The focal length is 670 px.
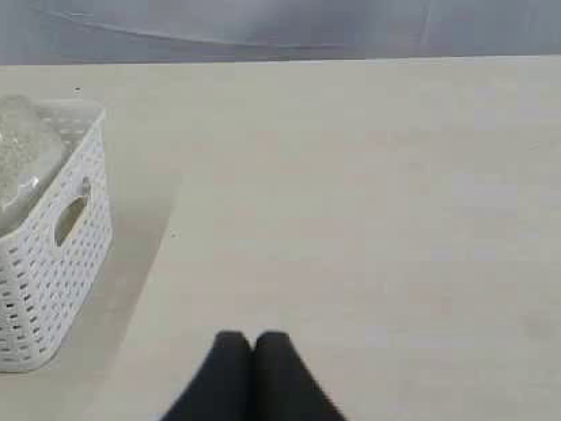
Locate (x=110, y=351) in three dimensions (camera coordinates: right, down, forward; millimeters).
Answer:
(-92, 76, 358)

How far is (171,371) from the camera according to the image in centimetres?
34.6

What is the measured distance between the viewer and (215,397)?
0.295 feet

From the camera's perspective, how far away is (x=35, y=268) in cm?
33.6

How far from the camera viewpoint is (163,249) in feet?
1.410

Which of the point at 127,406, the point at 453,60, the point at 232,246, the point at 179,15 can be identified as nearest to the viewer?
the point at 127,406

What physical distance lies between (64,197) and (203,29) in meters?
0.690

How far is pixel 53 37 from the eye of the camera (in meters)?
0.984

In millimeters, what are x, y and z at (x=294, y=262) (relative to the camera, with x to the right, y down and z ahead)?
(8, 32, 416)

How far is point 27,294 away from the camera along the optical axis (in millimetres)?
332

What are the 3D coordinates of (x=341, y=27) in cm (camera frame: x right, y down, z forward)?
(8.4, -25.5, 94.4)

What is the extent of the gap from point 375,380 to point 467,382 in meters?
0.044

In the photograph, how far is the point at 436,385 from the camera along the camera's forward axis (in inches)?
13.26

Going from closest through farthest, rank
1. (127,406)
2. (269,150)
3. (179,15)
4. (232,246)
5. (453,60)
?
(127,406) → (232,246) → (269,150) → (453,60) → (179,15)

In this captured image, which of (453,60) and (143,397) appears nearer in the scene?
(143,397)

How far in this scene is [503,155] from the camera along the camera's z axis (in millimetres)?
510

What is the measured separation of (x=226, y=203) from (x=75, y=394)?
0.590ft

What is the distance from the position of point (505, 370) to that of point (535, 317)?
0.147 ft

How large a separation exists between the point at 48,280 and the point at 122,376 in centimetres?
6.5

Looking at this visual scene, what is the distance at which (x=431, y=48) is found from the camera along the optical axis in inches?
36.29

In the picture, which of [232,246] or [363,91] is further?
[363,91]

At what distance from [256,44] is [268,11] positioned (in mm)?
51

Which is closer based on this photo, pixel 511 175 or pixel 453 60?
pixel 511 175
